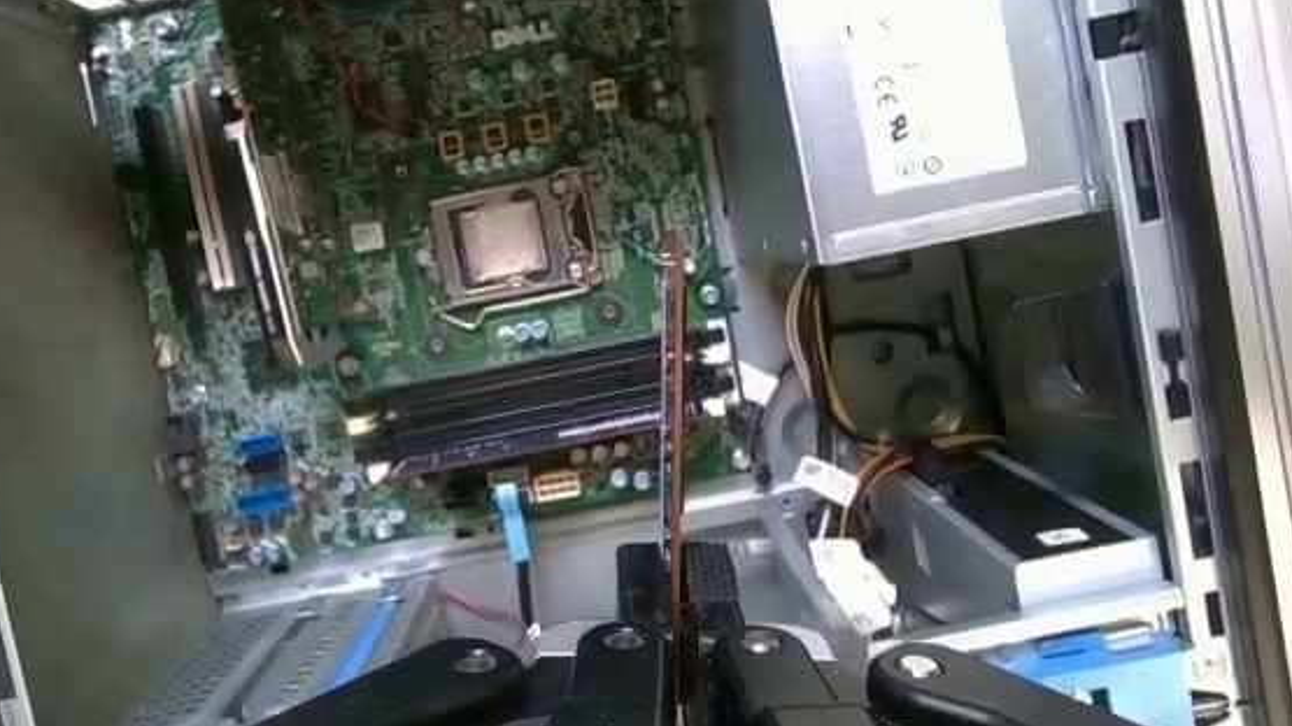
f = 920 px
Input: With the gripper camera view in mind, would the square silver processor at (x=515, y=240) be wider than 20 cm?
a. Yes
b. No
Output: b
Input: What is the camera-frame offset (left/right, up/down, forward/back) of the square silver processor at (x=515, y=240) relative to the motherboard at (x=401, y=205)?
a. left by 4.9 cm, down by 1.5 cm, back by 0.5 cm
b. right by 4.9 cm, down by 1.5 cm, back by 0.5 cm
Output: b
